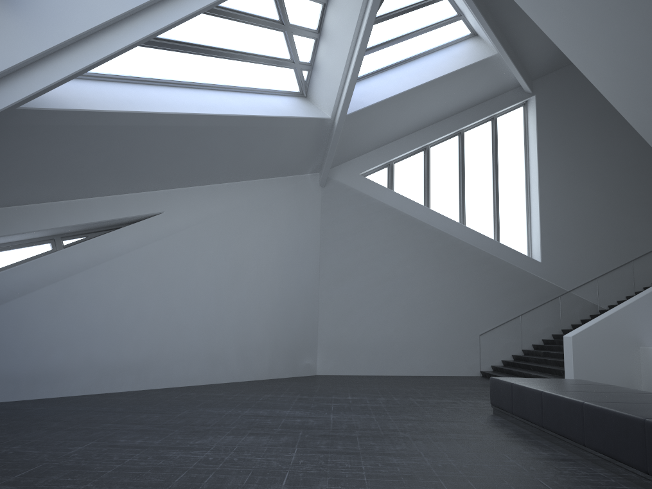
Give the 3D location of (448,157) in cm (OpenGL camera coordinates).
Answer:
(415, 296, -1926)

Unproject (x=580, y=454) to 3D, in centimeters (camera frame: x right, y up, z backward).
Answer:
(263, -217, -589)

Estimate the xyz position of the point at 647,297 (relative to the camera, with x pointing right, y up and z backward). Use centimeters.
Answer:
(683, -112, -1210)

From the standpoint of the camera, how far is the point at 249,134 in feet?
43.4

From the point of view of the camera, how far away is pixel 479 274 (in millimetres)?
18246

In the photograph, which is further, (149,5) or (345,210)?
(345,210)

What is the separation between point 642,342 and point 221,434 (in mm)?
9391

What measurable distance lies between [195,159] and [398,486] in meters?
9.35

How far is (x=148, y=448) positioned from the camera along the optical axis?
5.74 metres

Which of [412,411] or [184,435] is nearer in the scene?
[184,435]

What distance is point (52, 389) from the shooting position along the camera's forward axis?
967 cm

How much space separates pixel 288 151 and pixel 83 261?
640cm

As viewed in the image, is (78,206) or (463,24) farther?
(463,24)

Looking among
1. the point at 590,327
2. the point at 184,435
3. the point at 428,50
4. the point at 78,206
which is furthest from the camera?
the point at 428,50

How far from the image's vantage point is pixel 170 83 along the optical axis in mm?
11783

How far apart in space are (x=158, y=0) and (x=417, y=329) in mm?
11990

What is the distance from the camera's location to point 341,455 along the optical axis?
567cm

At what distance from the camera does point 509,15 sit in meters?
16.3

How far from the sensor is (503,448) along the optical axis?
6199 millimetres

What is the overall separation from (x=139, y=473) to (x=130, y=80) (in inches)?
328

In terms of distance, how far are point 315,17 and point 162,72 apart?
4.34 metres

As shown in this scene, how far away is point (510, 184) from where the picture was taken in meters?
19.7

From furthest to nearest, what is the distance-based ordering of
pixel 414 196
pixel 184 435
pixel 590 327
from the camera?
pixel 414 196 > pixel 590 327 > pixel 184 435
